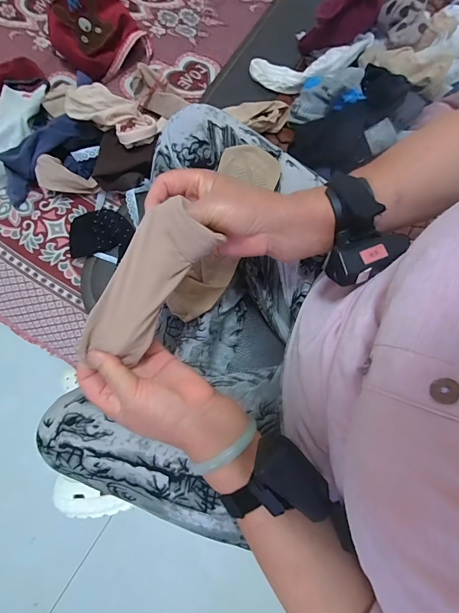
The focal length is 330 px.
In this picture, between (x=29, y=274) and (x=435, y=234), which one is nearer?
(x=435, y=234)

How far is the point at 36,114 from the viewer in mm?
528

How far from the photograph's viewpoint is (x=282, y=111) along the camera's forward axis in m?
0.564

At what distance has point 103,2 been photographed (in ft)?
1.960

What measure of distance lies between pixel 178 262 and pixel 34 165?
0.375m

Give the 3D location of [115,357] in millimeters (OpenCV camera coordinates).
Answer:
(-104, 47, 298)

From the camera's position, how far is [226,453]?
28.2 centimetres

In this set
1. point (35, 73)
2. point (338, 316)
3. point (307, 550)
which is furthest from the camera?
point (35, 73)

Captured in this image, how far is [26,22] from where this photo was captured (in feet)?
2.169

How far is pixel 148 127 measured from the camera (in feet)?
1.580

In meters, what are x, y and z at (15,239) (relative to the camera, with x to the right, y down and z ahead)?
(-0.336, -0.105, 0.512)

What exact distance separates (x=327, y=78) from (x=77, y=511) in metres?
0.741

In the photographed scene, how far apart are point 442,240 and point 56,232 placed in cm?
51.5

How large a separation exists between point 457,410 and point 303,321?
20.3cm

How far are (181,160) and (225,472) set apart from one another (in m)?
0.343

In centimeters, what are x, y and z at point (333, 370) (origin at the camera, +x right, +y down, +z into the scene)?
(8.4, 5.2, 27.2)

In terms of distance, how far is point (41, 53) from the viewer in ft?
2.100

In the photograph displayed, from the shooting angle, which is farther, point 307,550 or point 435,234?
point 307,550

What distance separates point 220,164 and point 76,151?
0.872 feet

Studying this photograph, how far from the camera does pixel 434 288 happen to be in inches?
7.35

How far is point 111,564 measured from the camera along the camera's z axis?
0.946 m

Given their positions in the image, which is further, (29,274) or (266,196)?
(29,274)

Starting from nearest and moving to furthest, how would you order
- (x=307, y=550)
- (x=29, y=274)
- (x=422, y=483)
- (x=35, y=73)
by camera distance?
(x=422, y=483) → (x=307, y=550) → (x=29, y=274) → (x=35, y=73)
